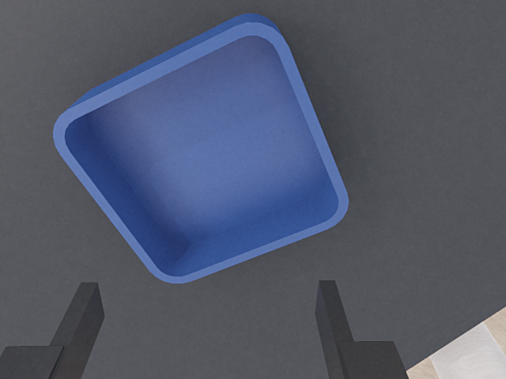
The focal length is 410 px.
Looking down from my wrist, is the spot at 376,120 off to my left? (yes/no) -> no
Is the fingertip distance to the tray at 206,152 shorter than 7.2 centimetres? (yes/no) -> no
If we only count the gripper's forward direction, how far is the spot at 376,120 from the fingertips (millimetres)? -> about 152 millimetres
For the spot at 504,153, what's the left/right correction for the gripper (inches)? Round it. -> right by 8 inches
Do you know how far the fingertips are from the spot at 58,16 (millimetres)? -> about 194 millimetres
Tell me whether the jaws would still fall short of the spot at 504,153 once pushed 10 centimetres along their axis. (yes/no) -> yes
